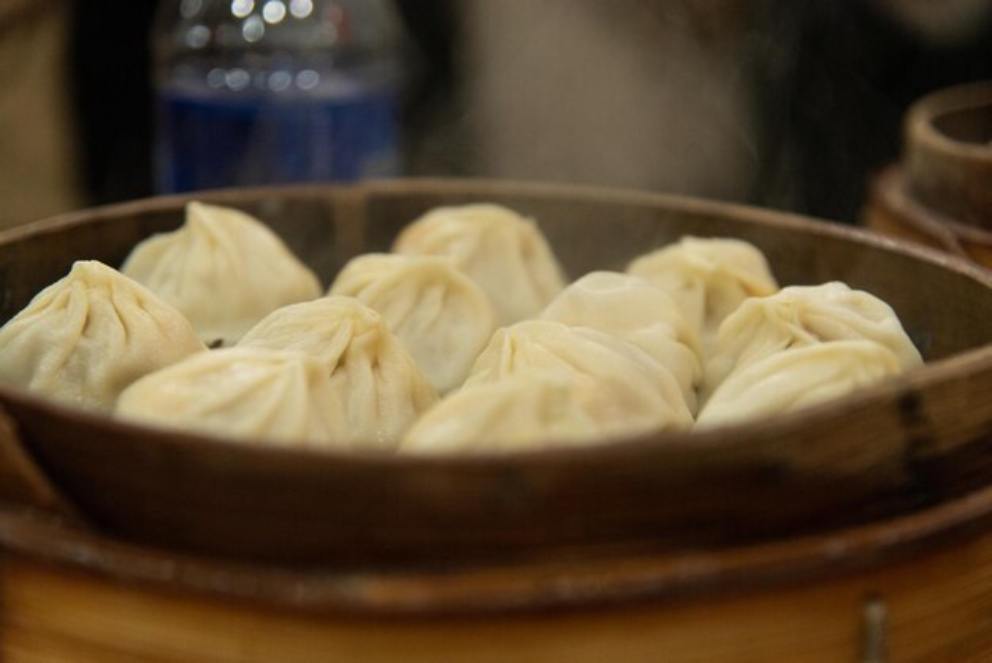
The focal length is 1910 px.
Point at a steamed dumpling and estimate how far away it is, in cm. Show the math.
Pixel: (246, 398)
Endpoints: (125, 392), (344, 405)
Apparent size = sqrt((344 - 125)^2 + (405 - 392)^2) = 219 px
Real size ≈ 5.2 cm
Depth = focal length * real size / apparent size = 1910 * 5.2 / 219 = 45.4 cm
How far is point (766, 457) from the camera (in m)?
0.41
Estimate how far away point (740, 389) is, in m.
0.48
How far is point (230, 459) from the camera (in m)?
0.40
